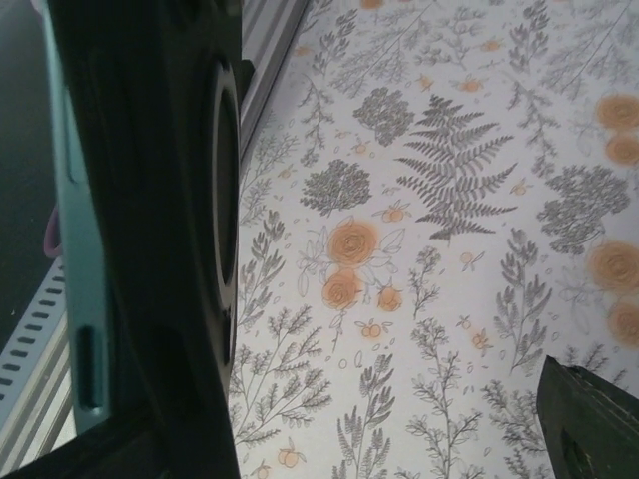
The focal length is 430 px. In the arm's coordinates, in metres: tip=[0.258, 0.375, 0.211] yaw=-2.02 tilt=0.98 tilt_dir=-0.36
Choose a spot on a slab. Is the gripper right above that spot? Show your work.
Slab: pixel (145, 231)
Where the gripper would land: (425, 460)
Gap right in the picture: about -0.026 m
Gap up in the picture: about 0.012 m
Picture right, in the arm's axes = (cos(yaw), sin(yaw)) = (cos(-2.02), sin(-2.02)) = (-0.434, -0.901)
Picture up, in the arm's axes = (-sin(yaw), cos(yaw)) = (0.901, -0.434)
Move = gap right * picture right + gap up * picture up = -0.026 * (-0.434, -0.901) + 0.012 * (0.901, -0.434) = (0.022, 0.018) m
Goal = tip + move = (0.258, 0.375) + (0.022, 0.018) = (0.280, 0.393) m
Distance to move = sqrt(0.022^2 + 0.018^2) = 0.028 m
Lined up (within 0.02 m)? 0.028 >= 0.02, so no
